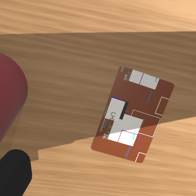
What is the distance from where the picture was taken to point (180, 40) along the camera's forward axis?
0.580 feet

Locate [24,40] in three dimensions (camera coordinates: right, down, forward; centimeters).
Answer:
(-6.1, -4.8, 18.0)

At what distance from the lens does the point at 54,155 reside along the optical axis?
0.207 meters

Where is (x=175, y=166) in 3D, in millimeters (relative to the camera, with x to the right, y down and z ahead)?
(80, 70, 208)

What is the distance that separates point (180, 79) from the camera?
0.609 ft

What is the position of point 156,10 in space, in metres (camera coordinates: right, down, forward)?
(0.049, -0.074, 0.171)

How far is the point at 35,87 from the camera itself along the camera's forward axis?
190mm

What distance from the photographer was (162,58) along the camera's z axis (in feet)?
0.595

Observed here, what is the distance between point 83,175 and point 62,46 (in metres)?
0.127

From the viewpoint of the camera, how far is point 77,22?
0.576 feet

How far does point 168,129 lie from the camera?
0.198 m

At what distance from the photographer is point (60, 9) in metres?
0.173

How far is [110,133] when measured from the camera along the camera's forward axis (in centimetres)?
19.9
